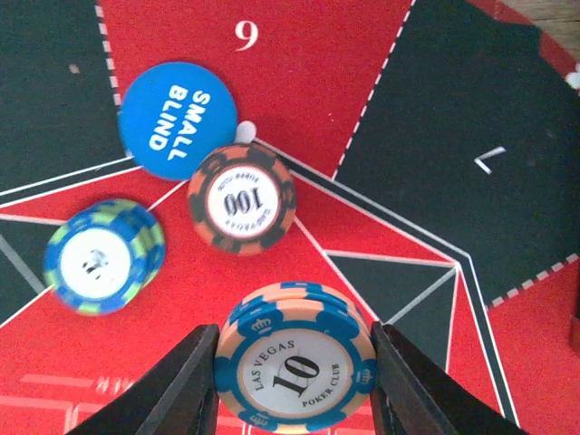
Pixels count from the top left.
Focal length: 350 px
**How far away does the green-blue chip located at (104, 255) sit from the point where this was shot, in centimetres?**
13.8 cm

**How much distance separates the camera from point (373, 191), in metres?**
0.151 m

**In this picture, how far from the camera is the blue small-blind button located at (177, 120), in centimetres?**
14.5 cm

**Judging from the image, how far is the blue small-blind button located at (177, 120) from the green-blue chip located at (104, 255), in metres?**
0.061 m

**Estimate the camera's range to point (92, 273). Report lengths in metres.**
0.138 m

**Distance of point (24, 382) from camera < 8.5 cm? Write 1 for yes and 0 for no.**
0

